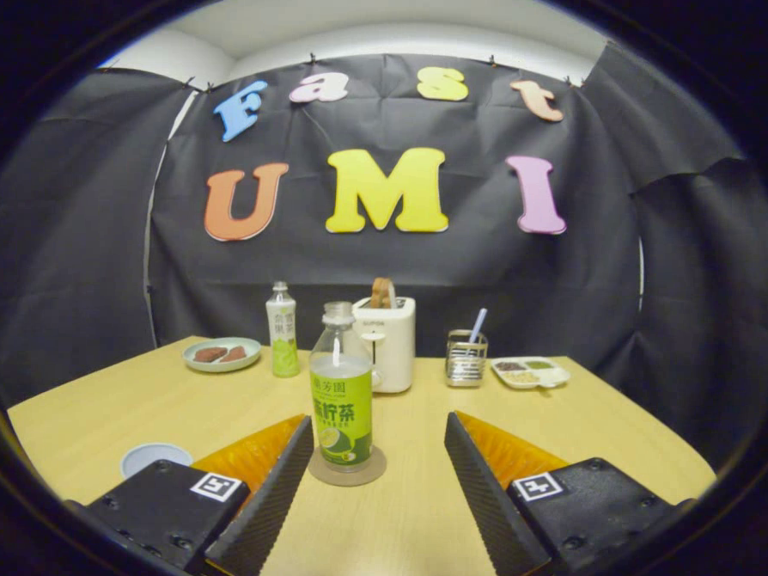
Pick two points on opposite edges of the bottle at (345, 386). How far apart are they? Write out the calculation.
Real size: about 5.8 cm
Edge pixels: (311, 386), (371, 386)
Size in the image = 371 - 311 = 60 px
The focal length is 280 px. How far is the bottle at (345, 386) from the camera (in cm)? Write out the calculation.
Distance = focal length * real size / size in the image = 280 * 5.8 / 60 = 27.1 cm
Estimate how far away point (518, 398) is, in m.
0.438
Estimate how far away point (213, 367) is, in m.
0.501
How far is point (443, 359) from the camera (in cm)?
66.4
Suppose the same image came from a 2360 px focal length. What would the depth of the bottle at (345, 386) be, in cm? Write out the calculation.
Distance = focal length * real size / size in the image = 2360 * 5.8 / 60 = 228.1 cm
